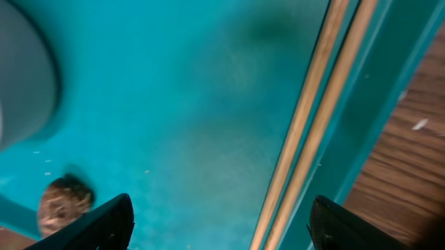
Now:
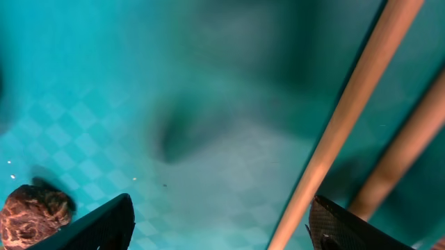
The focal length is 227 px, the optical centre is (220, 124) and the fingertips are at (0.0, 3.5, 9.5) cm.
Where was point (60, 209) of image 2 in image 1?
[84, 198]
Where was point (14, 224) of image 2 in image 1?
[52, 206]
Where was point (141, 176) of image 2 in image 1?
[152, 169]
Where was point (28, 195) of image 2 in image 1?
[62, 185]
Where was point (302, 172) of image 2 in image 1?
[276, 165]
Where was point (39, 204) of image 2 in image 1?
[71, 192]
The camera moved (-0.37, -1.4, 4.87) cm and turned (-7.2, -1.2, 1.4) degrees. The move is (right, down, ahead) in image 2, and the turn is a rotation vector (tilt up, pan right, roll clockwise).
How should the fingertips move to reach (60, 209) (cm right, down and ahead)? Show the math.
In image 1: (84, 198)
Lens distortion: small
Corrected for the turn = (84, 198) rotated by (7.2, 1.2, -1.4) degrees = (96, 170)
Disparity in y = 170 - 209 = -39 px
Pixels from centre = 170 - 124 = 46 px
Depth = (focal length * move down - pixels from centre * move ahead) / disparity = (227 * (-1.4) - 46 * 4.87) / (-39) = (-317.8 - 224.02) / (-39) = -541.82 / (-39) = 13.9 cm
Right of the camera ≈ -10.0 cm
Down from the camera ≈ 5.3 cm
From the fingertips = (right, down, depth) - fingertips = (-10.0, 5.3, 13.9) - (0.0, 3.5, 9.5) = (-10.0, 1.8, 4.4) cm
Would the fingertips close on that exact spot? no
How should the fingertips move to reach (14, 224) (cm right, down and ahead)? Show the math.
In image 1: (52, 206)
Lens distortion: small
Corrected for the turn = (52, 206) rotated by (7.2, 1.2, -1.4) degrees = (67, 178)
Disparity in x = 67 - 14 = 53 px
Pixels from centre = 67 - 220 = -153 px
Depth = (focal length * move right - pixels from centre * move ahead) / disparity = (227 * (-0.37) - (-153) * 4.87) / 53 = (-83.99 - (-745.11)) / 53 = 661.12 / 53 = 12.5 cm
Right of the camera ≈ -11.5 cm
Down from the camera ≈ 5.6 cm
From the fingertips = (right, down, depth) - fingertips = (-11.5, 5.6, 12.5) - (0.0, 3.5, 9.5) = (-11.5, 2.1, 3.0) cm
Would the fingertips close on that exact spot? no
